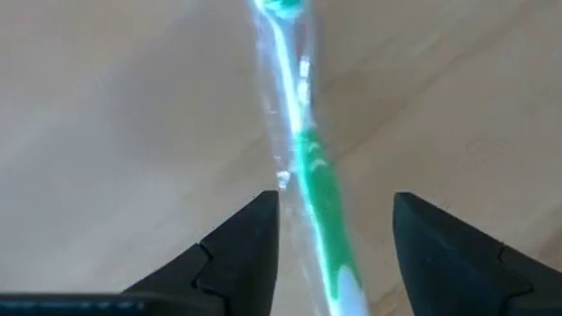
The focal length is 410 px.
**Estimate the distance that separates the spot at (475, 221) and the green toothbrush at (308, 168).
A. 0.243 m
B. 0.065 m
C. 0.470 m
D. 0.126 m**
B

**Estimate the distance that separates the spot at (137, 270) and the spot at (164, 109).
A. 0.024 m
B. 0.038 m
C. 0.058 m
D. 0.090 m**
C

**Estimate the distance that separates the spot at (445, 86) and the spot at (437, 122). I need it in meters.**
0.012 m

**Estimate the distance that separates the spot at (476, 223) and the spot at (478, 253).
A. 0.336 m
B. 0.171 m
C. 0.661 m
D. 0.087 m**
D

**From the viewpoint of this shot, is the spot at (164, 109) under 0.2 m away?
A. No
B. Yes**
B

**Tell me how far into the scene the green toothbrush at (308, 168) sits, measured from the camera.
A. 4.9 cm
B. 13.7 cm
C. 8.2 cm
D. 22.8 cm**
B

